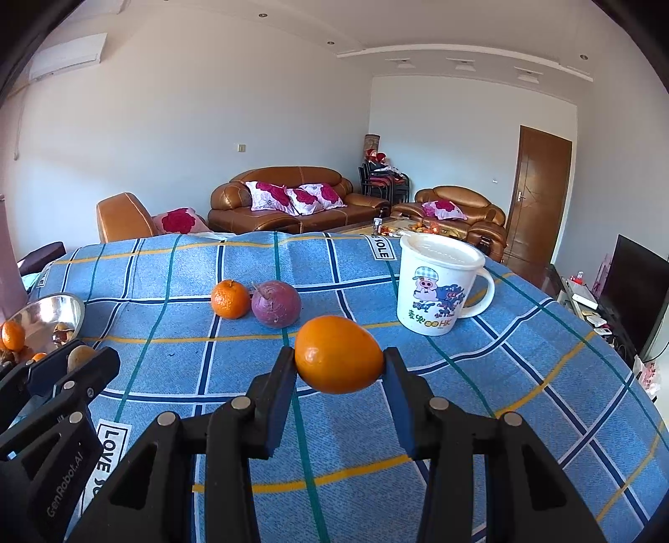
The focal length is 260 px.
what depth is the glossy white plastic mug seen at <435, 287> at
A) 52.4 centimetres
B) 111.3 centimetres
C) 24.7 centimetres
C
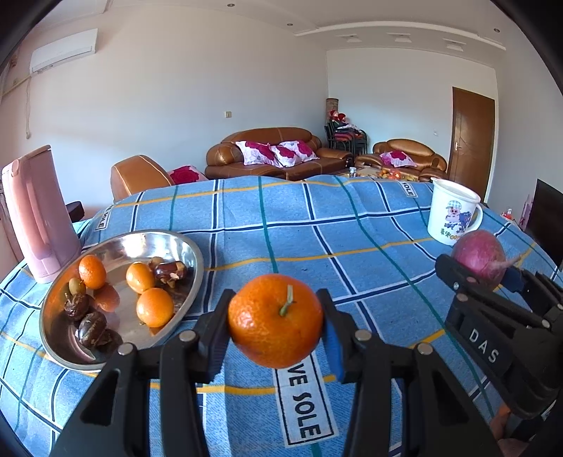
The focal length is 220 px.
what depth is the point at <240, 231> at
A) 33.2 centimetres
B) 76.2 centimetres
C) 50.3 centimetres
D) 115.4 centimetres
A
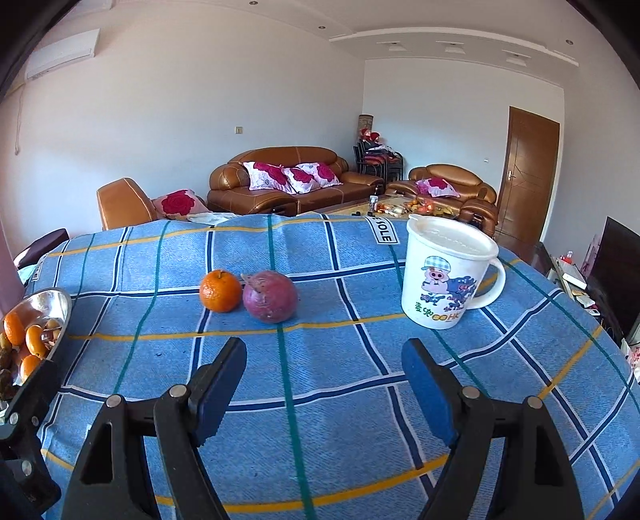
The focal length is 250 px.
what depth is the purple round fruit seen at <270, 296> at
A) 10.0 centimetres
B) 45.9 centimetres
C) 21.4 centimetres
C
